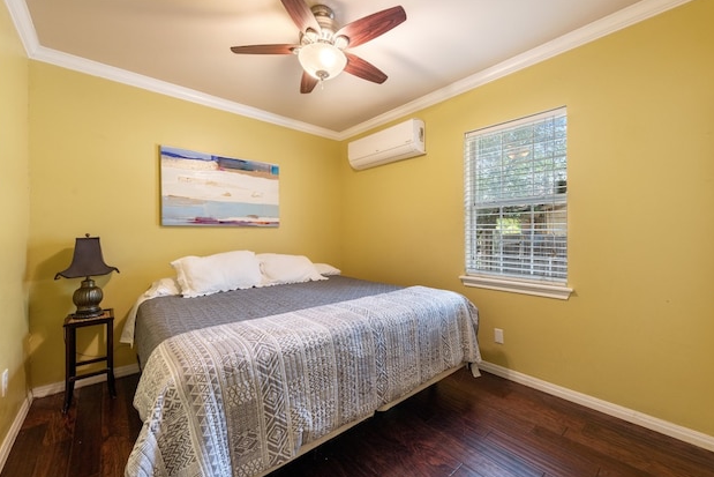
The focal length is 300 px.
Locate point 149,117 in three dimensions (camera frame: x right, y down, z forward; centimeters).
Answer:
(-180, -105, 263)

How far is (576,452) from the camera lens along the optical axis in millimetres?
1583

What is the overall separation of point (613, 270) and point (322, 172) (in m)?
3.00

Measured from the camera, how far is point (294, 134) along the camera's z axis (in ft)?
11.7

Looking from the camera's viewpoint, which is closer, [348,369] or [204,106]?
[348,369]

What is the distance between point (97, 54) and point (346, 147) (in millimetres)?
2449

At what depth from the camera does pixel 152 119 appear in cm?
264

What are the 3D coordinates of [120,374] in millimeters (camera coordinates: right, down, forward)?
(-1954, 1126, 2500)

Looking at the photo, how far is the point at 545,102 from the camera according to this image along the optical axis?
2.19 m

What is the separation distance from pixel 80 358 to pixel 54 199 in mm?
1228

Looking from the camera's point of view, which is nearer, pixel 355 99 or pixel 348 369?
pixel 348 369

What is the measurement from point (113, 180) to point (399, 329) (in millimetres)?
2543

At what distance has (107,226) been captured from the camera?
8.00 ft

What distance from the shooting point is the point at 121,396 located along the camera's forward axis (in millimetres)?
2182

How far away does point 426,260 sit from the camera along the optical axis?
298 centimetres

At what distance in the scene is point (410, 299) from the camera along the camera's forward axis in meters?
2.00

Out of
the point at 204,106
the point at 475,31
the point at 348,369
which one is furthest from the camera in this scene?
the point at 204,106

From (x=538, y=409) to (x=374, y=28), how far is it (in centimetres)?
254

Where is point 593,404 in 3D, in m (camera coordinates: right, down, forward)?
(1.56, 1.10, 1.97)

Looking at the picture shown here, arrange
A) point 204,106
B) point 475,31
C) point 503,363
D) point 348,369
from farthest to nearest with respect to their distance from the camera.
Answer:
point 204,106, point 503,363, point 475,31, point 348,369

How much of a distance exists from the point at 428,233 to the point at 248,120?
221 cm

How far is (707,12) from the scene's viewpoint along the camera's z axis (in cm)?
160
